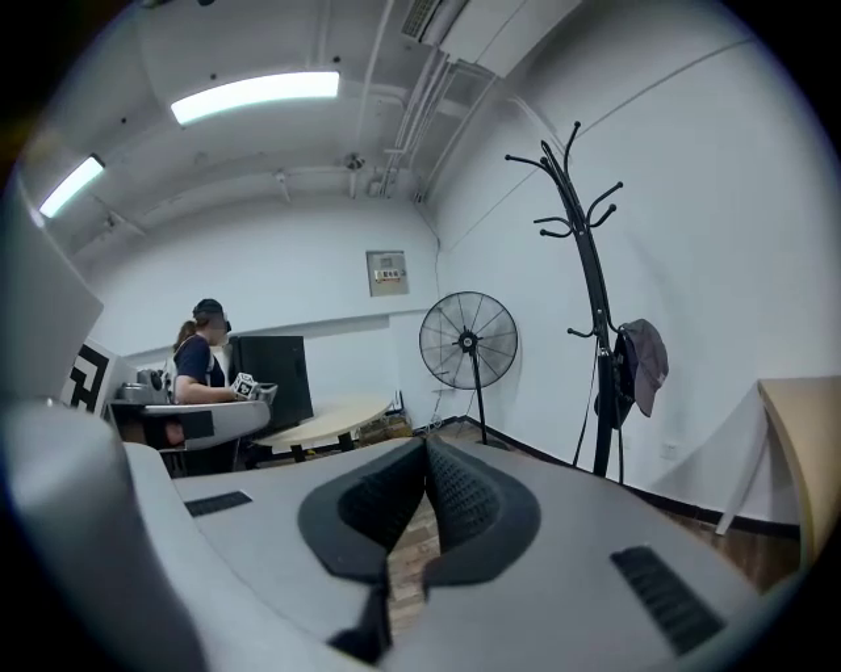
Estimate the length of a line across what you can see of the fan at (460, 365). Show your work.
Real size ~ 71.1 cm
Edge pixels: (425, 361), (504, 372)
Size in pixels = sqrt((504 - 425)**2 + (372 - 361)**2) = 80 px
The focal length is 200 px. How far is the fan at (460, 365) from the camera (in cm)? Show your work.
Distance = focal length * real size / size in pixels = 200 * 71.1 / 80 = 177.7 cm
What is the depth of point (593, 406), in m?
1.062
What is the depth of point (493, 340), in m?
1.675
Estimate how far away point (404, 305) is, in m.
2.650
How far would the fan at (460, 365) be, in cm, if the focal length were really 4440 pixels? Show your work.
Distance = focal length * real size / size in pixels = 4440 * 71.1 / 80 = 3946.1 cm
